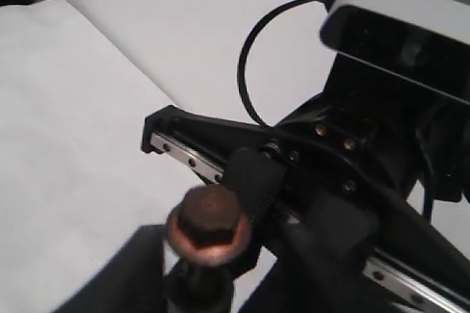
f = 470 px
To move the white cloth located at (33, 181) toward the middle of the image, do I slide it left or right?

Right

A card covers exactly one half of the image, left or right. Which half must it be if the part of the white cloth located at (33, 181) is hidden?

Left

